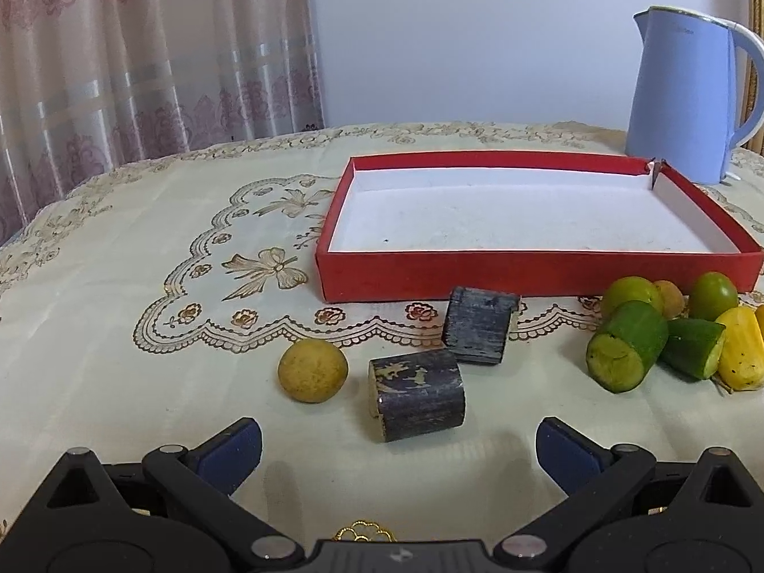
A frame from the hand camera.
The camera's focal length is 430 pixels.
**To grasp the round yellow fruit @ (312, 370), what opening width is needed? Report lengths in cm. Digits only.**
3.1

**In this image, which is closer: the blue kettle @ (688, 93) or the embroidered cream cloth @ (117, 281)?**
embroidered cream cloth

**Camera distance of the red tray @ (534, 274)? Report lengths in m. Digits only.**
0.238

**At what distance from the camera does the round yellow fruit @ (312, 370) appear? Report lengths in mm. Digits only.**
184

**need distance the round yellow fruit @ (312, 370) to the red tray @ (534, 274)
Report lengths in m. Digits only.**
0.137

